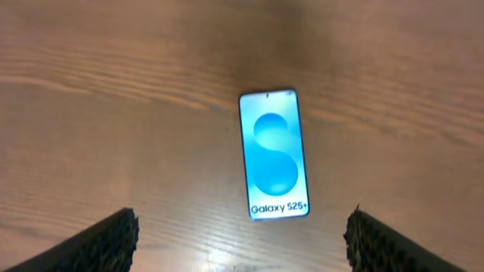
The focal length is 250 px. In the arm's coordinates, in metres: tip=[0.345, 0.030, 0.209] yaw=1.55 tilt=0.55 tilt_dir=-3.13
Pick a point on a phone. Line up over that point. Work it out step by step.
Phone: at (275, 157)
Spot straight below the gripper: (246, 179)
Error right in the picture ≈ 0.036 m
Error up in the picture ≈ 0.028 m
Picture right, in the arm's axes = (cos(yaw), sin(yaw)) = (cos(1.55), sin(1.55)) = (0.021, 1.000)
Picture up, in the arm's axes = (-sin(yaw), cos(yaw)) = (-1.000, 0.021)
Move = error right * picture right + error up * picture up = 0.036 * (0.021, 1.000) + 0.028 * (-1.000, 0.021) = (-0.027, 0.037) m
Goal = tip + move = (0.345, 0.030) + (-0.027, 0.037) = (0.318, 0.067) m
Length of the move = sqrt((-0.027)^2 + 0.037^2) = 0.046 m
Lined up before the move (within 0.02 m)? 0.046 >= 0.02, so no
